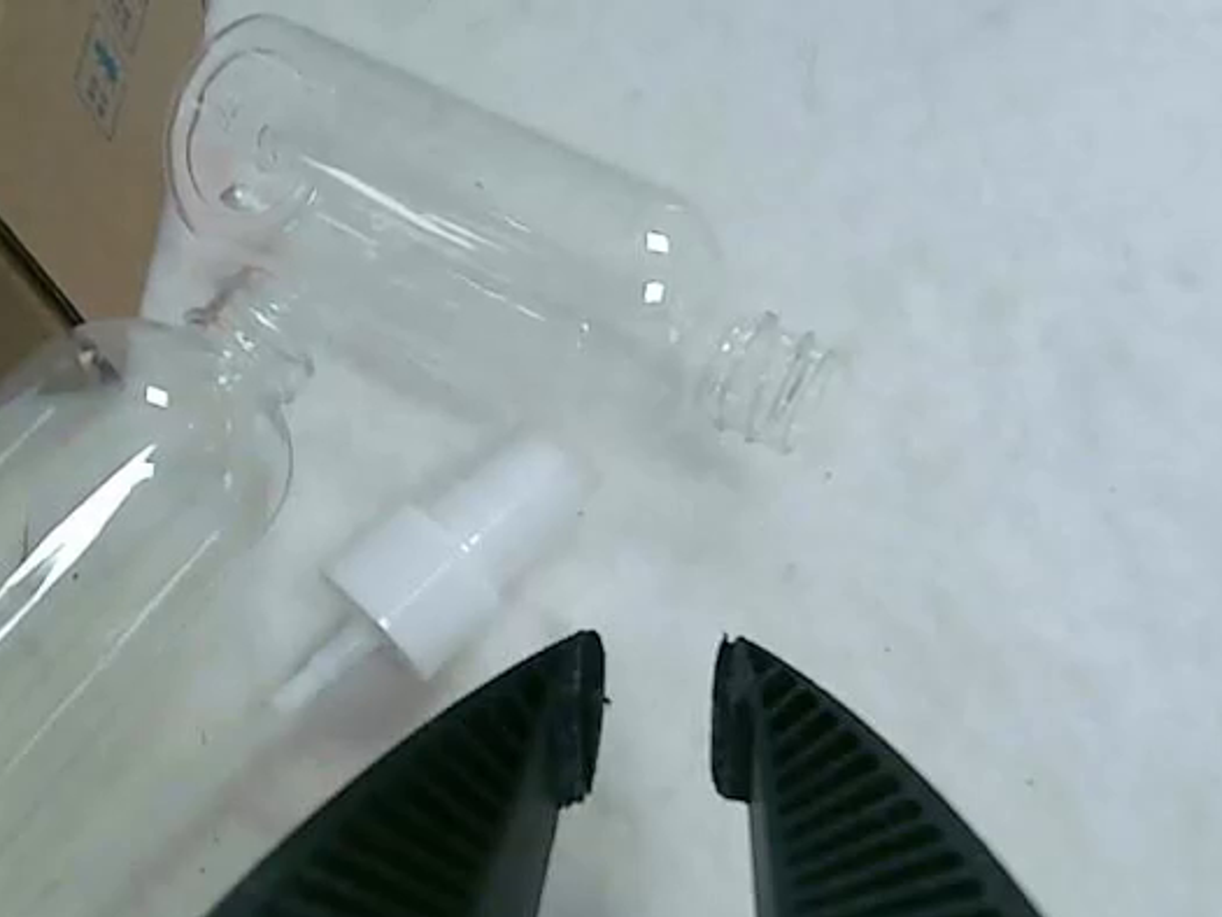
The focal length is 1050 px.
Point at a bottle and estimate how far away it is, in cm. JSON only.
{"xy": [503, 250], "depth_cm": 20.7}
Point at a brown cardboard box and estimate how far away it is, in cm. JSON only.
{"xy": [38, 98], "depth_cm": 16.3}
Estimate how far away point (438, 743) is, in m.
0.113
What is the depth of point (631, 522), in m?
0.181
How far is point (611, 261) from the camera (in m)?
0.206
